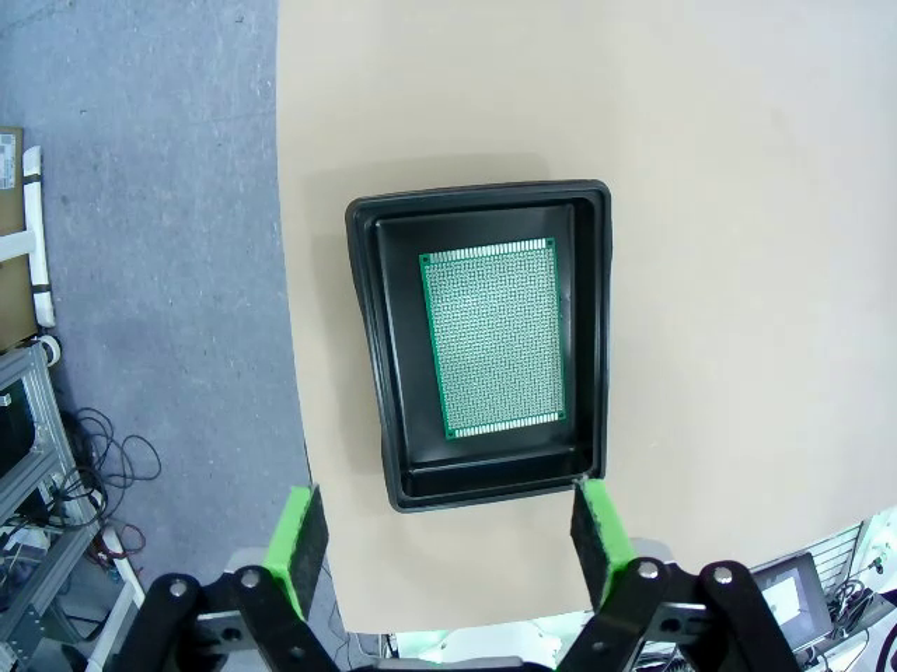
range the black ESD tray near (x=376, y=364) to the BCB near (x=494, y=340) ... 76 millimetres.
distance camera to the BCB near (x=494, y=340) ... 301 millimetres.
the BCB near (x=494, y=340)_width ... 79 millimetres.
depth to the black ESD tray near (x=376, y=364) ... 265 millimetres.
